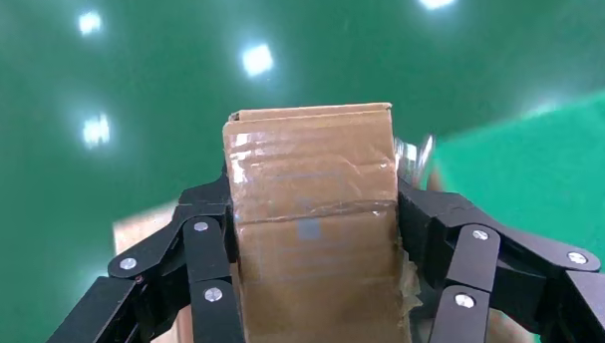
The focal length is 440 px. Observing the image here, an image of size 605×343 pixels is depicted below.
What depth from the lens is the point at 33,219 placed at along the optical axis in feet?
2.229

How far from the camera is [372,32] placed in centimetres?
71.9

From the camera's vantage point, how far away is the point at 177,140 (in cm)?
69.7

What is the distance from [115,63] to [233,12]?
23.5 cm

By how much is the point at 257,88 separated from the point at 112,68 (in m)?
0.282

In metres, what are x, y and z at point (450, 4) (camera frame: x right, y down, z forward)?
(0.241, -0.274, 0.719)

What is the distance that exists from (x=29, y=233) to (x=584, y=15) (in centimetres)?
93.7

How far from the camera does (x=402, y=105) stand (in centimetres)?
66.7

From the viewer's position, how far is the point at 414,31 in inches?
27.97

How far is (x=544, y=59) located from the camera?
669 millimetres

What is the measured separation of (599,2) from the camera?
0.689 m

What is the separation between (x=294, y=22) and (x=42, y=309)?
612 millimetres

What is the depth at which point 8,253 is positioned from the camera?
664mm

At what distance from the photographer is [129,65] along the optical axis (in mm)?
761

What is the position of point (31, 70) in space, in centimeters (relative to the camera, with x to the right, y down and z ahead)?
(-51.4, -19.2, 78.4)

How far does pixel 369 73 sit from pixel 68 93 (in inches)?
21.02

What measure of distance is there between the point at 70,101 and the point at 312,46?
44.2cm

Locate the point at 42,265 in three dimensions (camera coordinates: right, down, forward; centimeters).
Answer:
(-40.6, 14.7, 65.1)
